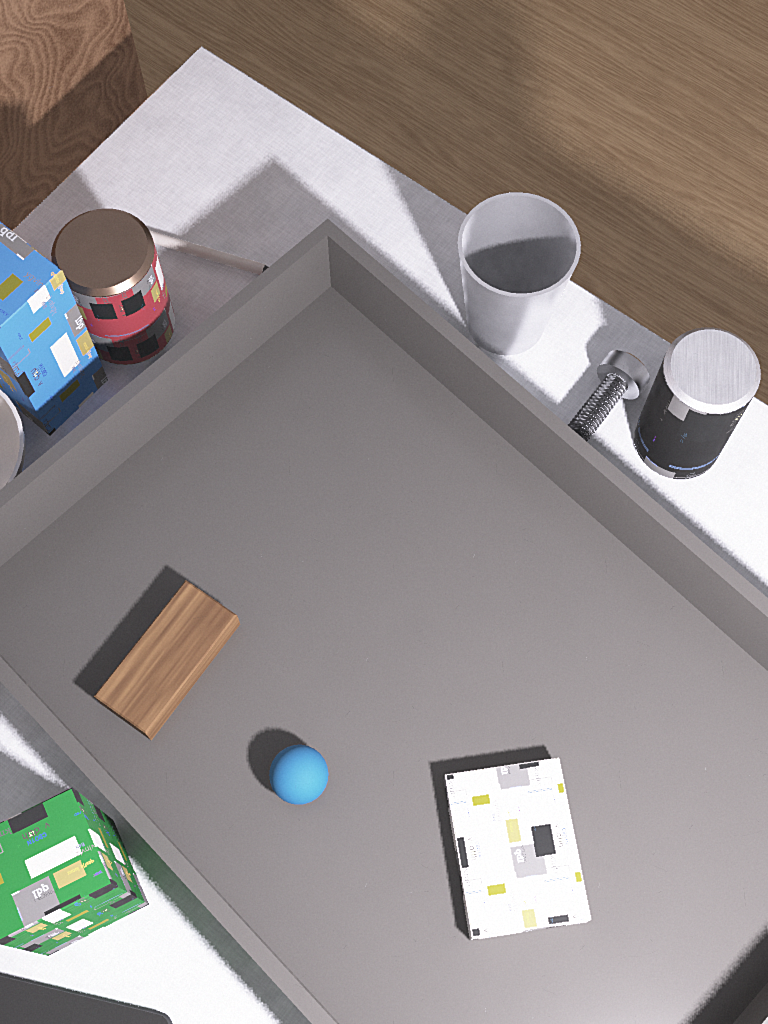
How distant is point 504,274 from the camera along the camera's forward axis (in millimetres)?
1034

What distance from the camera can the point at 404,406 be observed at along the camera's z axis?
39.81 inches

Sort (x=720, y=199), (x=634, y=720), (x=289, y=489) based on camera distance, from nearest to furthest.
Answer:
1. (x=634, y=720)
2. (x=289, y=489)
3. (x=720, y=199)

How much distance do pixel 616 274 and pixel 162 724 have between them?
1095 mm

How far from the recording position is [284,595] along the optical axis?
0.954 m

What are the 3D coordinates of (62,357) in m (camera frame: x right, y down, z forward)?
(-0.232, -0.111, 0.946)

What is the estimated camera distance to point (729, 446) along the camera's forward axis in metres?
1.002

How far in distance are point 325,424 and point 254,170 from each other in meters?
0.244

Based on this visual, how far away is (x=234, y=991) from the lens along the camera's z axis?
2.811 ft

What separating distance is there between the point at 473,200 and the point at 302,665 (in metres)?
1.062

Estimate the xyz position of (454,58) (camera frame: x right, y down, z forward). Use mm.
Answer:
(103, -664, 1920)

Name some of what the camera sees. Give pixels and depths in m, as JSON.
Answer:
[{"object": "can", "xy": [696, 402], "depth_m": 0.881}, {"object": "pen", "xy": [208, 253], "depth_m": 1.055}]

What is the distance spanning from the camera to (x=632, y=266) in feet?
5.869

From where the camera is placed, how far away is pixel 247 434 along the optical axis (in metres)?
1.002

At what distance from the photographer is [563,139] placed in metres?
1.867

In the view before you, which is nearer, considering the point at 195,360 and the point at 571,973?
the point at 571,973

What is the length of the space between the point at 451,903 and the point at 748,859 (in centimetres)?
20.3

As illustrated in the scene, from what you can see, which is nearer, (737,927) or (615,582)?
(737,927)
